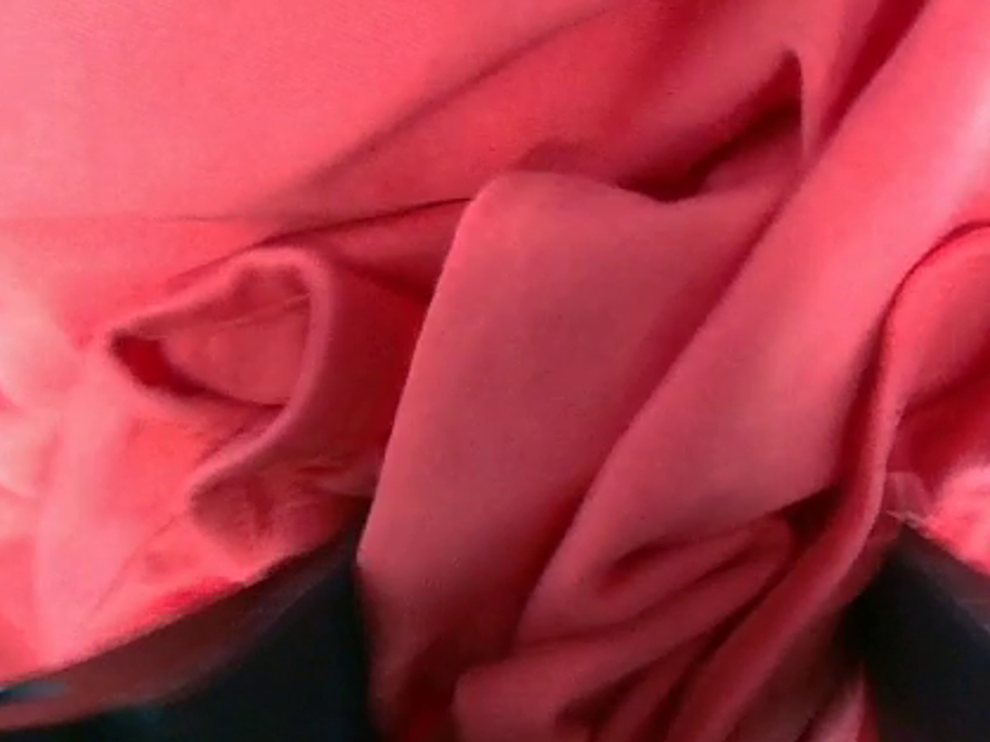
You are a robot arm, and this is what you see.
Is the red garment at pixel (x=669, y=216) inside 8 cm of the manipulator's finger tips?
yes
